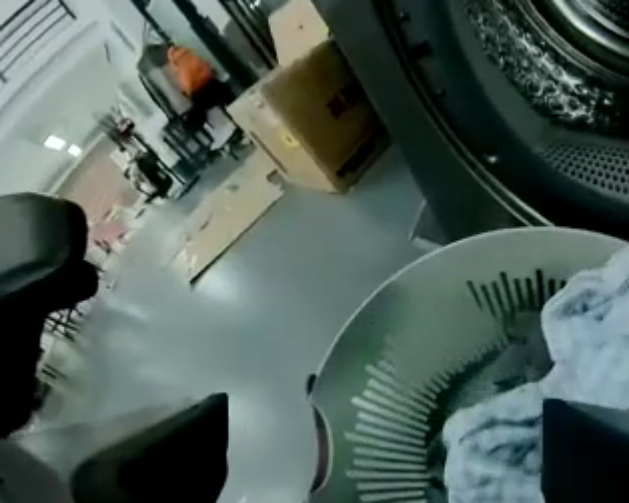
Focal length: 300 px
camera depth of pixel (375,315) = 32 cm.
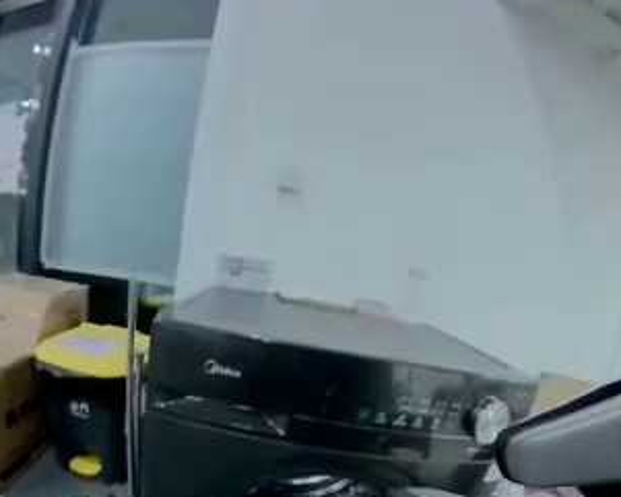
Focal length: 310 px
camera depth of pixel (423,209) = 126 cm.
